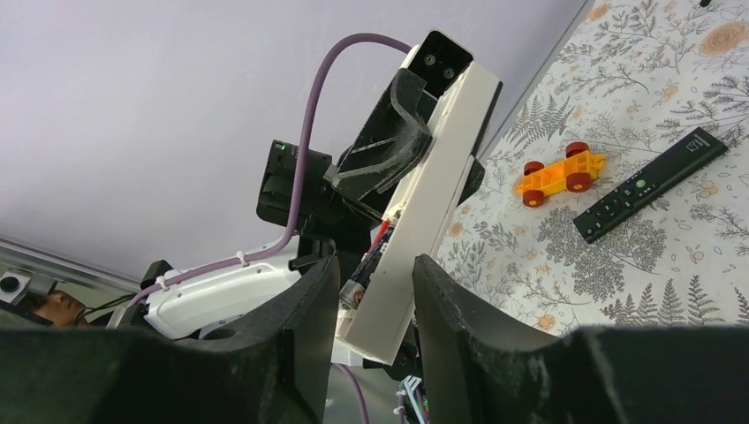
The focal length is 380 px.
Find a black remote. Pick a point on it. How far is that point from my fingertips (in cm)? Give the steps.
Where the fingertips would meet: at (376, 263), depth: about 14.9 cm
Black remote: at (698, 149), depth: about 36.6 cm
Ahead = object depth - fingertip depth = 36.6 - 14.9 = 21.7 cm
Right of the fingertips: about 31.1 cm
Down from the fingertips: about -8.3 cm
Distance = sqrt(ahead^2 + right^2 + down^2) = sqrt(21.7^2 + 31.1^2 + (-8.3)^2) = 38.8 cm
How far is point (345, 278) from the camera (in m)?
0.353
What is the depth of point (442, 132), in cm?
17.5
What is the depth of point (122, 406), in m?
0.031
